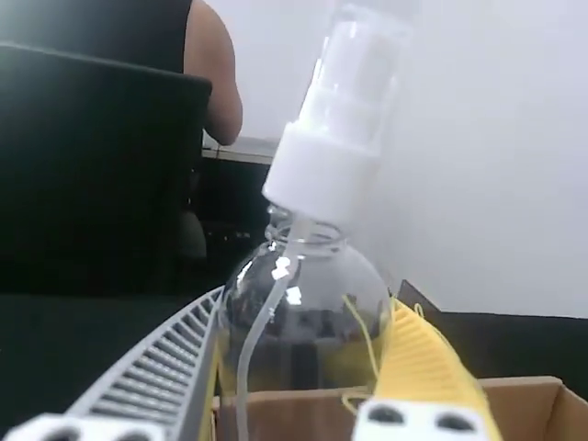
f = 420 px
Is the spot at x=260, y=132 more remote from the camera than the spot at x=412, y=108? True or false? true
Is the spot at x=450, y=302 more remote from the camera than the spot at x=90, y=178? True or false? true
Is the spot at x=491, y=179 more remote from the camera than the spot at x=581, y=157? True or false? true
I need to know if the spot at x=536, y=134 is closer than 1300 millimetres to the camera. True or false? true
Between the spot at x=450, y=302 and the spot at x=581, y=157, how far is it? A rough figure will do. 489 millimetres
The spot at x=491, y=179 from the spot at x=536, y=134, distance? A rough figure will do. 142 millimetres
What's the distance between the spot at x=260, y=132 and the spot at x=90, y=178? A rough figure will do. 1074 millimetres
